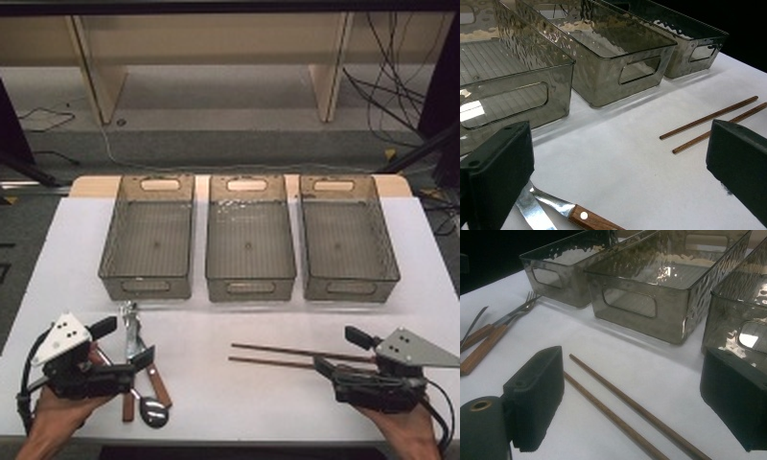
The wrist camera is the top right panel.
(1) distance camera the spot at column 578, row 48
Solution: Roughly 25.9 centimetres
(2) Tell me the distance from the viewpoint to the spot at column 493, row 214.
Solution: Roughly 6.2 centimetres
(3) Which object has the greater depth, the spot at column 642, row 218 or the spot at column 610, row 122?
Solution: The spot at column 610, row 122
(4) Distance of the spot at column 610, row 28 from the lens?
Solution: Roughly 43.6 centimetres
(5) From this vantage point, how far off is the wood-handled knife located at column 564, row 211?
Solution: Roughly 16.9 centimetres
